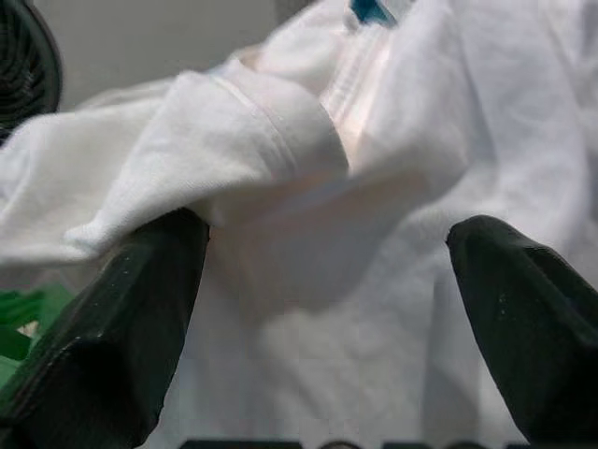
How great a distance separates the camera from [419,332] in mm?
122

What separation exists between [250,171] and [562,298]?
62mm

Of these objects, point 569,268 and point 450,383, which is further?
point 450,383

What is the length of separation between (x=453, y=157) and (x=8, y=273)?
12.3 cm

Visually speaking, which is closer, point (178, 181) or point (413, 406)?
point (178, 181)

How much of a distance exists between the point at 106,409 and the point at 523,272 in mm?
78

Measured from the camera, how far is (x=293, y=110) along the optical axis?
0.260 feet

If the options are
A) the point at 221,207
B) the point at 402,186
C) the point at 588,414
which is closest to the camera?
the point at 588,414

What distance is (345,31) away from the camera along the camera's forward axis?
0.13 m

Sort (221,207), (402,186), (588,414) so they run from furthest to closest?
1. (402,186)
2. (221,207)
3. (588,414)

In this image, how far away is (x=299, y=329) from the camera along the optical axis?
11.9 centimetres

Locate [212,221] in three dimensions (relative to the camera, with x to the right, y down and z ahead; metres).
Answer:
(-0.019, 0.000, 0.084)

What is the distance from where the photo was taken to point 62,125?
92 mm

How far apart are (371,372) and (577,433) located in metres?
0.07

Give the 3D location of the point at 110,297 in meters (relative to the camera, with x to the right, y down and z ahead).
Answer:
(-0.031, 0.013, 0.062)

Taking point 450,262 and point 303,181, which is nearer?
point 303,181

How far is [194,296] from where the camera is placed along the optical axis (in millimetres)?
88

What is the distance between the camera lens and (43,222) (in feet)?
0.28

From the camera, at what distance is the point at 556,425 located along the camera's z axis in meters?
0.06

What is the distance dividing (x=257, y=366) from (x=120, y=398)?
0.06m

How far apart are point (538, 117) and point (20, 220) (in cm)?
15.5

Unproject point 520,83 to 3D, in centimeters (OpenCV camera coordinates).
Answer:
(7.7, -4.8, 13.0)

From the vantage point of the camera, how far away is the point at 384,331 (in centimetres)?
12.4
